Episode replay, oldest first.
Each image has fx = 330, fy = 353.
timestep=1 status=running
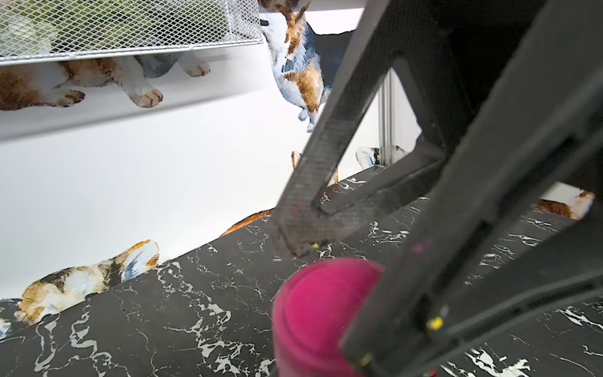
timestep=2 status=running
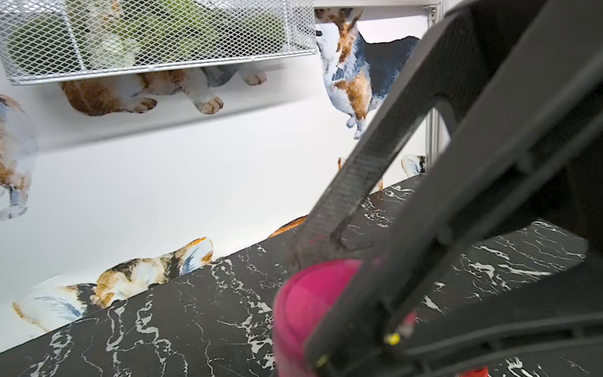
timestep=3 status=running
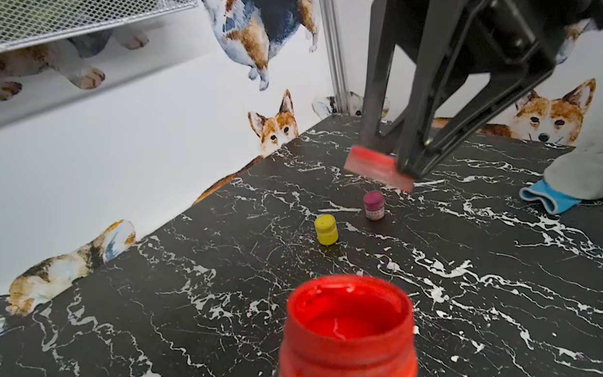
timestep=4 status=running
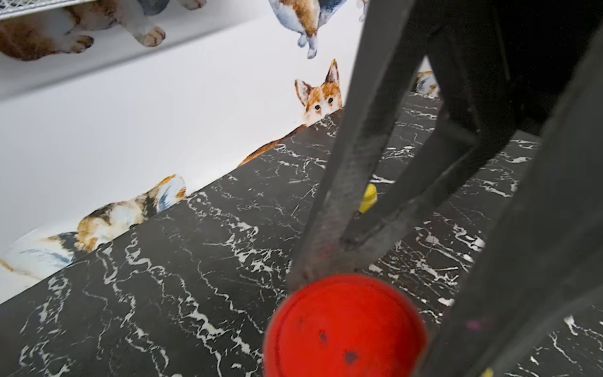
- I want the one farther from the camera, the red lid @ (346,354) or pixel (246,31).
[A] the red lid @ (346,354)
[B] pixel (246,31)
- [B]
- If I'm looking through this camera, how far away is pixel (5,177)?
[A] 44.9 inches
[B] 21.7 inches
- [B]
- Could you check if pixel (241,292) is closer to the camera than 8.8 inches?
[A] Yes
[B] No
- [B]
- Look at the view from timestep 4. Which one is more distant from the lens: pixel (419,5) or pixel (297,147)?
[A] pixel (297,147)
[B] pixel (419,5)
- [A]
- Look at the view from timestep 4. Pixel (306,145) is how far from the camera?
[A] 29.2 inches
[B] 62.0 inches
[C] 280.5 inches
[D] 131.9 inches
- [A]
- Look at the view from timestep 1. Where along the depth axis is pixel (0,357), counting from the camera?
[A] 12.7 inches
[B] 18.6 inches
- [B]
